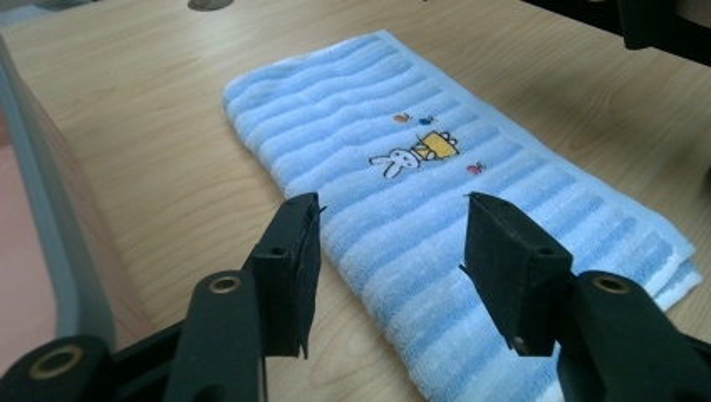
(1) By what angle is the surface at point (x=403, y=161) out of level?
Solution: 8°
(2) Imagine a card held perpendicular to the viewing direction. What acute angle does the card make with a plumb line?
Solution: 51°
